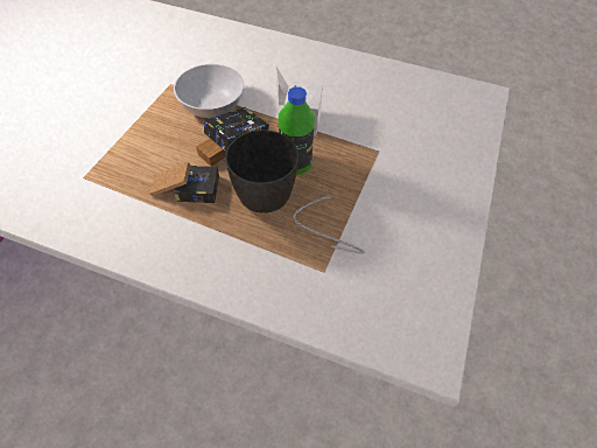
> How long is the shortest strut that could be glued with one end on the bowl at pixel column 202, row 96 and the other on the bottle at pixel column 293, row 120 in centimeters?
13.2
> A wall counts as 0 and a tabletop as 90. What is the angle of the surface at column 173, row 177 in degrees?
60
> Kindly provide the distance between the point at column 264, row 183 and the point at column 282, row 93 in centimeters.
30.7
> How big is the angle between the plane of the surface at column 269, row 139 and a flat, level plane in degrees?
87
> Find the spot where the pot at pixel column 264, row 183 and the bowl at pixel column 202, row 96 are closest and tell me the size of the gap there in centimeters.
12.9
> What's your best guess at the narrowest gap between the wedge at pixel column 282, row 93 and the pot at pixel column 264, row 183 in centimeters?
18.0
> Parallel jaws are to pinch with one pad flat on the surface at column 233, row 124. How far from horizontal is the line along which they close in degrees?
74
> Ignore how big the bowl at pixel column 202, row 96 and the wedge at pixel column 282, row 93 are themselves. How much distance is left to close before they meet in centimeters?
7.0
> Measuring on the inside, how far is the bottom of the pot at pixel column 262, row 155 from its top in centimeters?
9.4
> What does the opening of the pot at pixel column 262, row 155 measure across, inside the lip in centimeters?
11.6
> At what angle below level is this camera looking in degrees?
56
